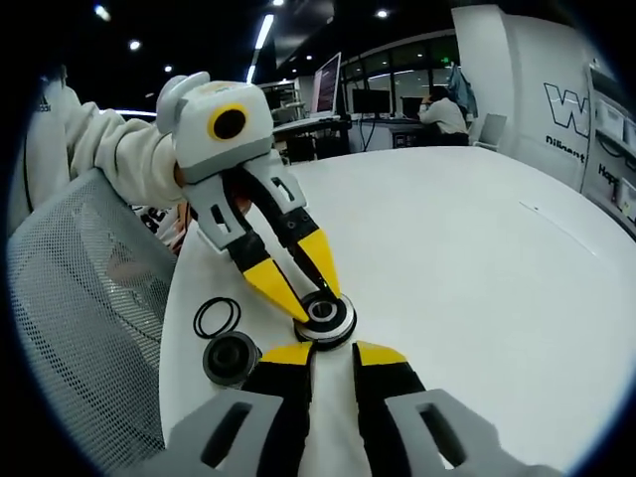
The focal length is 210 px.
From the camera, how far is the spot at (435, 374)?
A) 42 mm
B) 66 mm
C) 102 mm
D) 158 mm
C
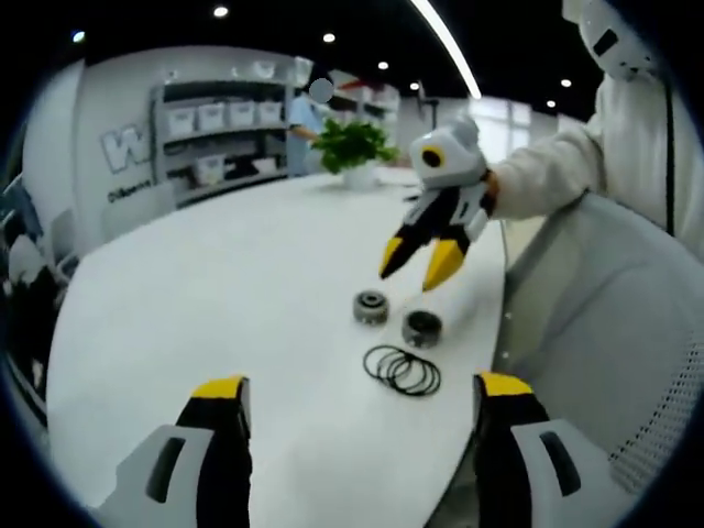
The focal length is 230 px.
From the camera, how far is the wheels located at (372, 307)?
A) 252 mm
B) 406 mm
A
